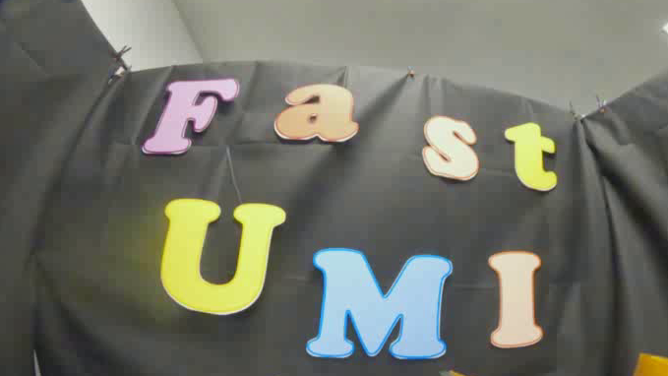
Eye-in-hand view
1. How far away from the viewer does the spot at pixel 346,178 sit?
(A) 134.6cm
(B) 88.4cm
(B) 88.4cm
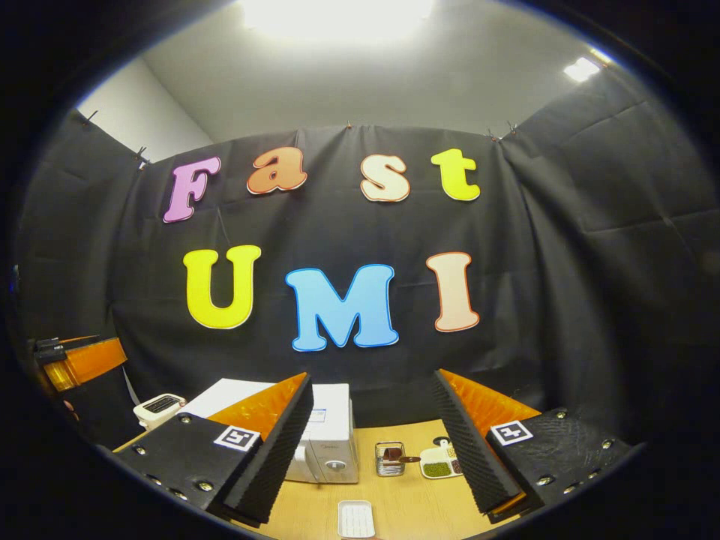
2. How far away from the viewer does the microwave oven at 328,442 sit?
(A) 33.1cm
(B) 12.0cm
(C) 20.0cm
(A) 33.1cm
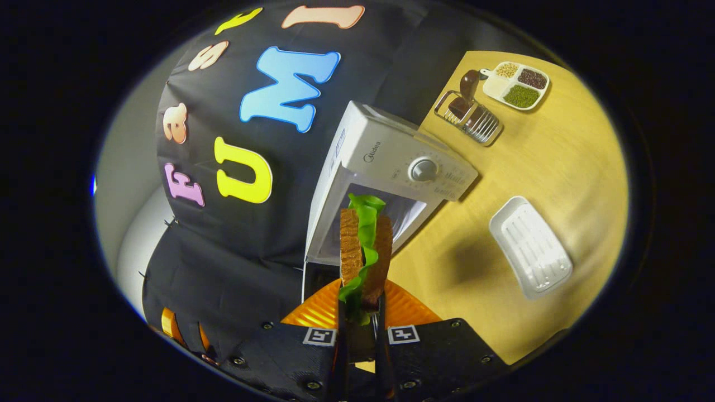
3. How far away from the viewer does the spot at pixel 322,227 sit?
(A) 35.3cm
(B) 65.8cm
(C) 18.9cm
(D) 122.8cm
(A) 35.3cm
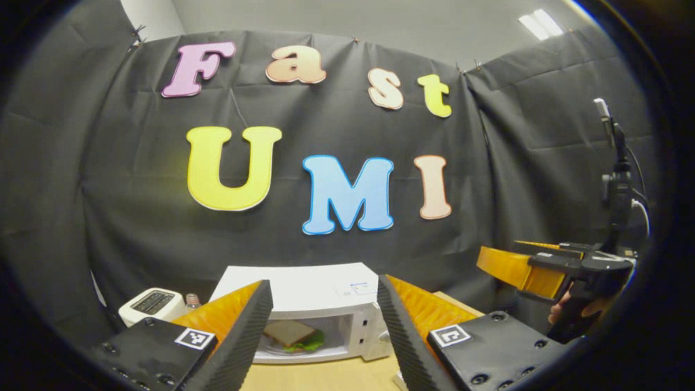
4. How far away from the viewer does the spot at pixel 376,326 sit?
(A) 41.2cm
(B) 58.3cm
(A) 41.2cm
